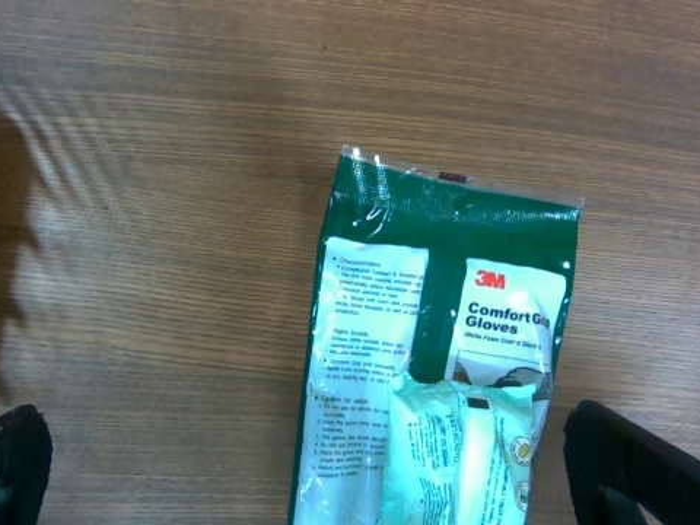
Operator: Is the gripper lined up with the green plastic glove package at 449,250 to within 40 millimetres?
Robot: no
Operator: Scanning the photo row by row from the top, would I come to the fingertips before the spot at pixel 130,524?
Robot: yes
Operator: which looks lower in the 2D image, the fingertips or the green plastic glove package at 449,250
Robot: the fingertips
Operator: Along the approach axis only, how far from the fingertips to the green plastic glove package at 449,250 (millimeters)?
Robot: 143 millimetres
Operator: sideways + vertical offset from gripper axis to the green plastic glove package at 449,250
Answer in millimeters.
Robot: right by 65 millimetres and down by 25 millimetres
